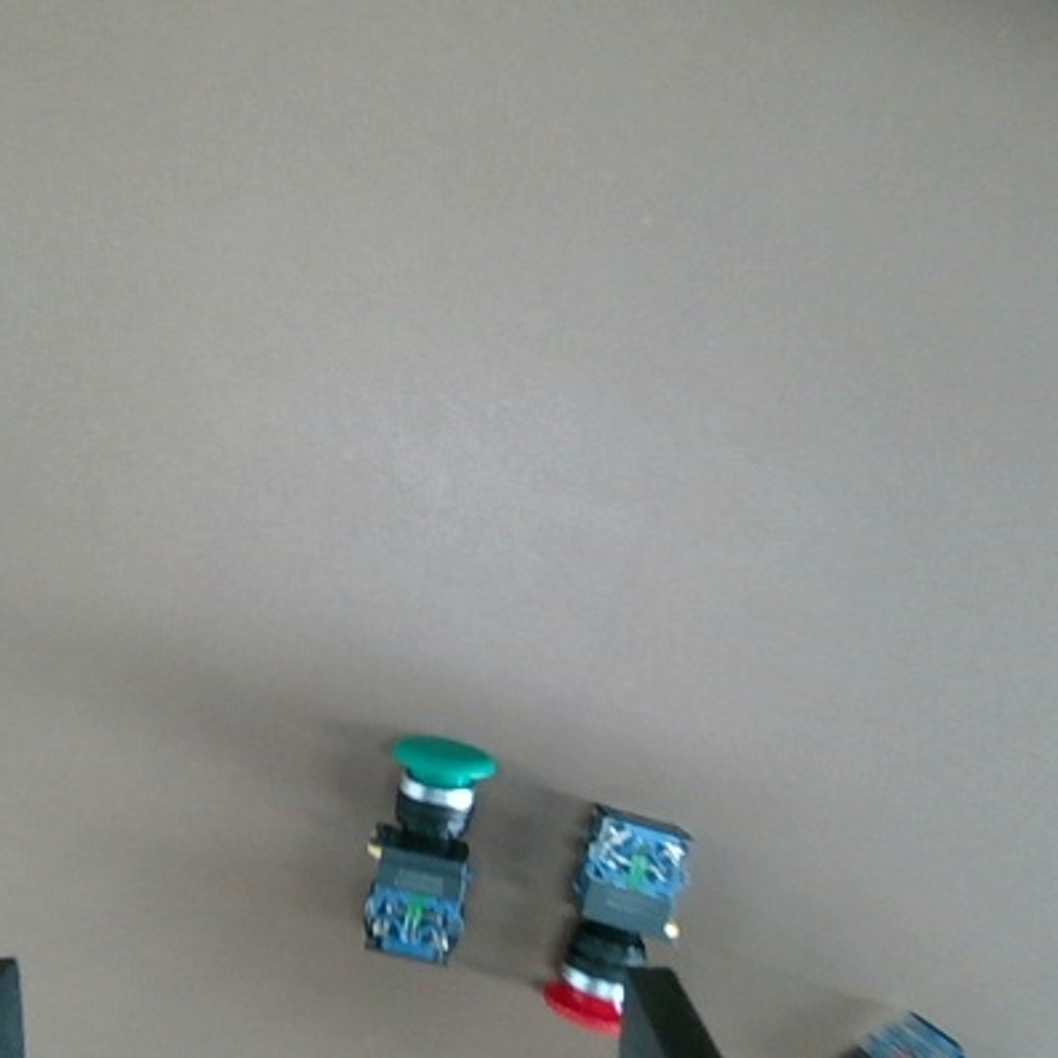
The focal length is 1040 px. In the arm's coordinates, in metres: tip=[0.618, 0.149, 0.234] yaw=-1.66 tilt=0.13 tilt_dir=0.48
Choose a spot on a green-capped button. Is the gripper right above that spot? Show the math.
Green-capped button: pixel (435, 760)
Going straight down, the gripper lands at: (406, 780)
Error right in the picture ≈ 0.011 m
Error up in the picture ≈ 0.007 m
Picture right, in the arm's axes = (cos(yaw), sin(yaw)) = (cos(-1.66), sin(-1.66)) = (-0.089, -0.996)
Picture up, in the arm's axes = (-sin(yaw), cos(yaw)) = (0.996, -0.089)
Move = error right × picture right + error up × picture up = 0.011 × (-0.089, -0.996) + 0.007 × (0.996, -0.089) = (0.006, -0.012) m
Target = tip + move = (0.618, 0.149) + (0.006, -0.012) = (0.624, 0.137) m
Length of the move = √(0.006² + (-0.012)²) = 0.013 m
Lined up (within 0.02 m)? 0.013 < 0.02, so yes
